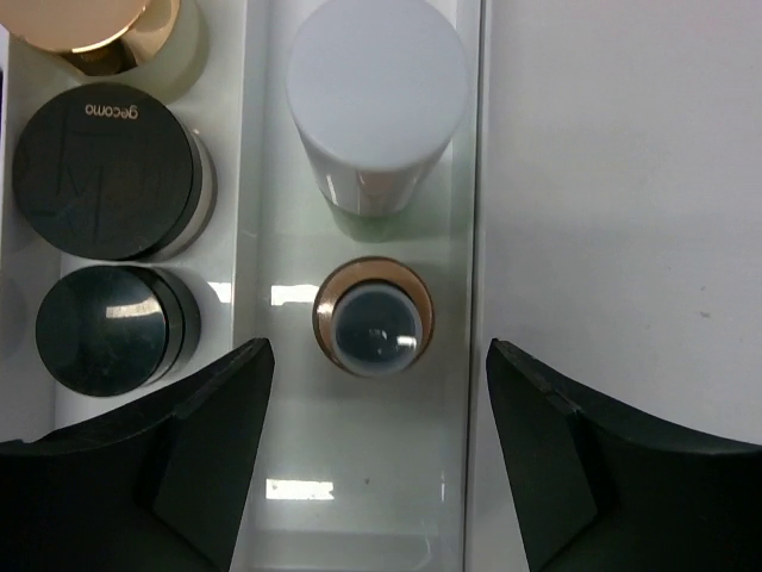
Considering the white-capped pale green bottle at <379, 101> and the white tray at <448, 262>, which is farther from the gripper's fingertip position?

The white-capped pale green bottle

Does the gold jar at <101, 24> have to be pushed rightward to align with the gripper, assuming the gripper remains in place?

Yes

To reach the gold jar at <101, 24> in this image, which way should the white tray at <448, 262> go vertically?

Up

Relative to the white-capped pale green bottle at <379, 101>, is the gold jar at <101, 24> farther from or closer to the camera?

Farther

